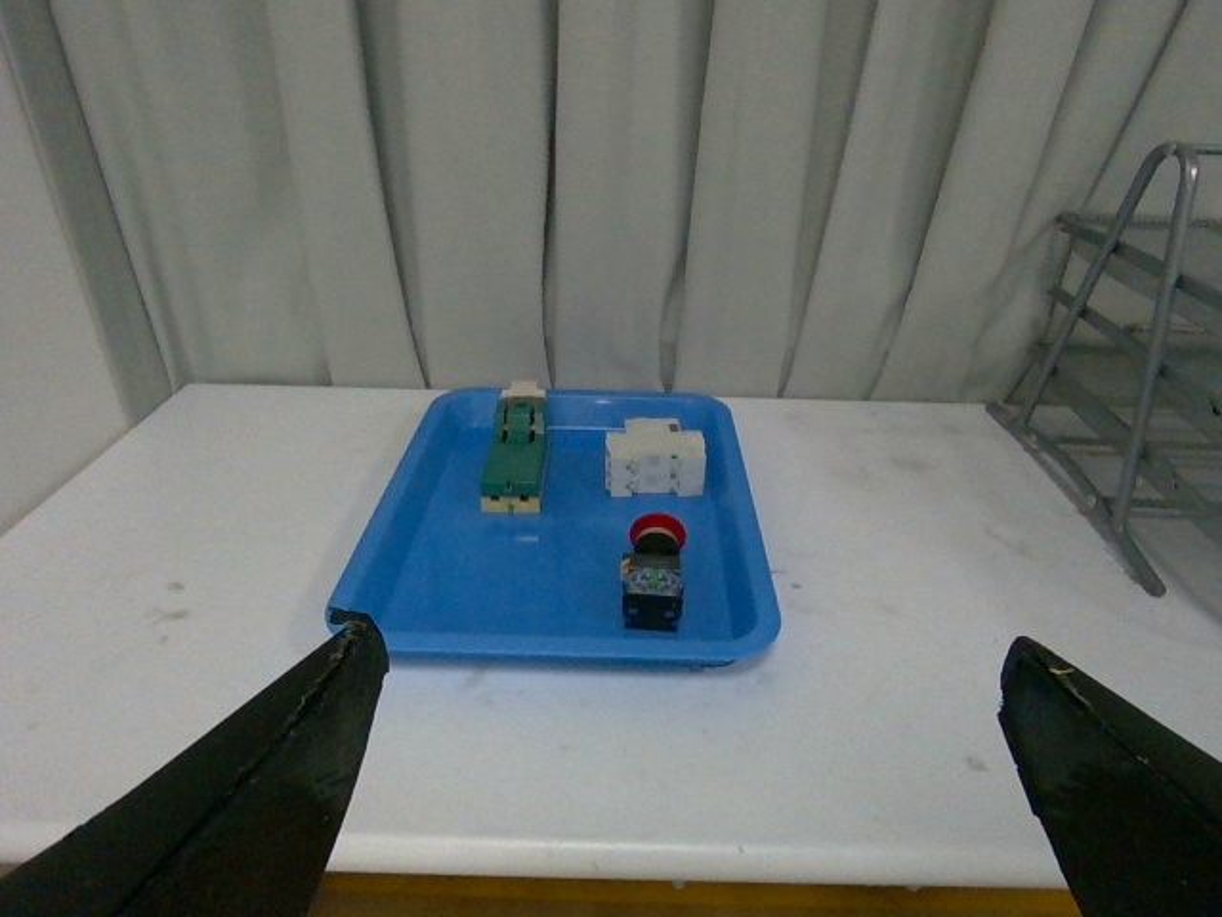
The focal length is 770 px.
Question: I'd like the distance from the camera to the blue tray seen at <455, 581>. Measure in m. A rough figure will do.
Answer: 0.51 meters.

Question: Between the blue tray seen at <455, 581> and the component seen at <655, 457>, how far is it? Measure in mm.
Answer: 177 millimeters.

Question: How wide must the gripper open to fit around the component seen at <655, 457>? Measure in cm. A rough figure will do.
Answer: 8 centimeters.

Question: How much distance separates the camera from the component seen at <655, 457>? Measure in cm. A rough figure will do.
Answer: 58 centimeters.

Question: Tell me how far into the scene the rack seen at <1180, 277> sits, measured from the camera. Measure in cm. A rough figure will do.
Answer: 52 centimeters.

